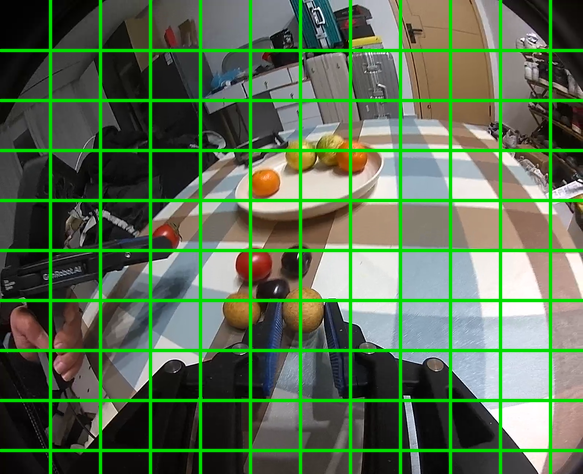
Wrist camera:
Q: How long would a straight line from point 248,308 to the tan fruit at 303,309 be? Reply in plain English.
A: My estimate is 0.050 meters.
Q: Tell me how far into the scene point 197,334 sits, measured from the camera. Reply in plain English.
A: 0.168 meters from the camera.
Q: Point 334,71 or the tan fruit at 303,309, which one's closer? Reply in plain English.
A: It's the tan fruit at 303,309.
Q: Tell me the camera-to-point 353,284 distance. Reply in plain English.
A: The camera is 0.164 meters from point 353,284.
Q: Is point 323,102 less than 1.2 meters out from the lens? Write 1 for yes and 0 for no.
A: 0
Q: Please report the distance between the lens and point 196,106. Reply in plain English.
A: I'd say 1.563 meters.
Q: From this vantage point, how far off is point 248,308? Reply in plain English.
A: 0.149 meters, roughly.
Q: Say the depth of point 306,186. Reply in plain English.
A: Around 0.288 meters.
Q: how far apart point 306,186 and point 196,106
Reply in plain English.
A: The distance is about 2.041 meters.
